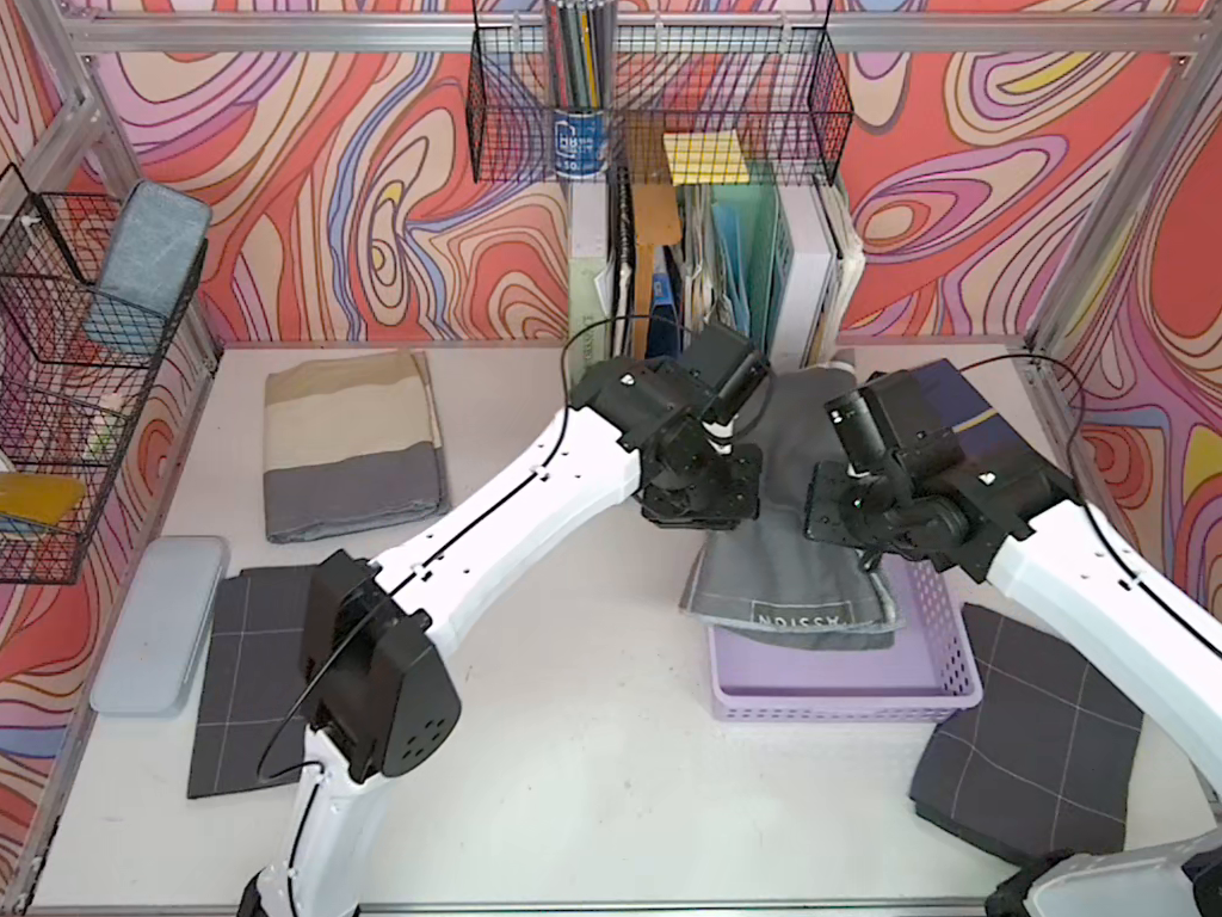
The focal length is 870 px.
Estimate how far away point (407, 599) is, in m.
0.507
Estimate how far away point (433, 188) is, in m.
1.085
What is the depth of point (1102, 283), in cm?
114.1
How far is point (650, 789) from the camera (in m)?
0.849
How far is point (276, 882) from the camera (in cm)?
62.8
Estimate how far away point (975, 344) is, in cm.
125.8
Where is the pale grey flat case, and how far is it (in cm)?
(172, 592), 95.7 cm
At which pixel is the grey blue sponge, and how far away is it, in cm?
(161, 233), 82.5 cm
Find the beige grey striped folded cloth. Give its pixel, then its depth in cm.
(352, 445), 110.9 cm
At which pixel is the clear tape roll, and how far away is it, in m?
(2, 459), 0.747 m
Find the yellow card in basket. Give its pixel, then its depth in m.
(31, 497), 0.683 m
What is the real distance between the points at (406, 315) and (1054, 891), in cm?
97.7
